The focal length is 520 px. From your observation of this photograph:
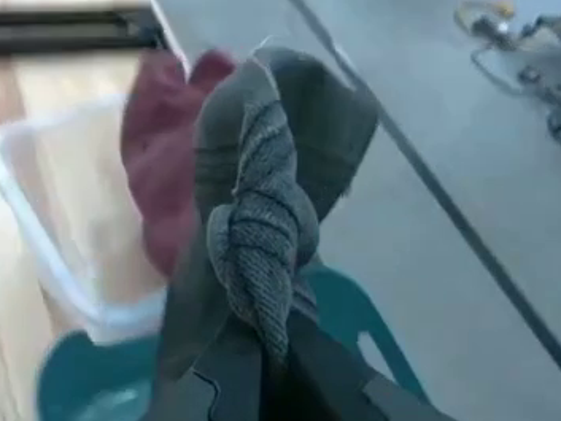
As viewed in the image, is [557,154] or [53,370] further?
[557,154]

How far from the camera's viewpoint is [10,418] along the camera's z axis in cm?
38.7

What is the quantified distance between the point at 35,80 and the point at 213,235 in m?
0.618

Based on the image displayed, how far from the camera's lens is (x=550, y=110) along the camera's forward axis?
290.9cm

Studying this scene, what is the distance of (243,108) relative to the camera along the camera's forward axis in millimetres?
110

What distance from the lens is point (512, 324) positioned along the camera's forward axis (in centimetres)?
192.8

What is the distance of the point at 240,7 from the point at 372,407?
2.730 meters

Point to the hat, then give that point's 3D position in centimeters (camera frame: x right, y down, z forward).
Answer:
[266,218], at (-0.3, 0.2, 10.1)

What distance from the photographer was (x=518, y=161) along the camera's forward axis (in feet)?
8.401

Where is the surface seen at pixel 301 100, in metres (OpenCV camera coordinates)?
(0.004, -0.024, 0.119)

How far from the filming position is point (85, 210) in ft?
1.747

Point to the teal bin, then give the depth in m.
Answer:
(112, 385), 0.415 m

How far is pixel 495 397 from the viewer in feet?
5.606

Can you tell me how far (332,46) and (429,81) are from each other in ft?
1.706

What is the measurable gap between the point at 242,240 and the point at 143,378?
383 mm

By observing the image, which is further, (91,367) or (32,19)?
(32,19)

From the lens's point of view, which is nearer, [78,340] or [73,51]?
[78,340]

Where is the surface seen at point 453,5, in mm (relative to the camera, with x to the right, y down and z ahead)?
(1027, -1232, 3328)

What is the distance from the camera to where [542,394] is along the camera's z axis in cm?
178.5
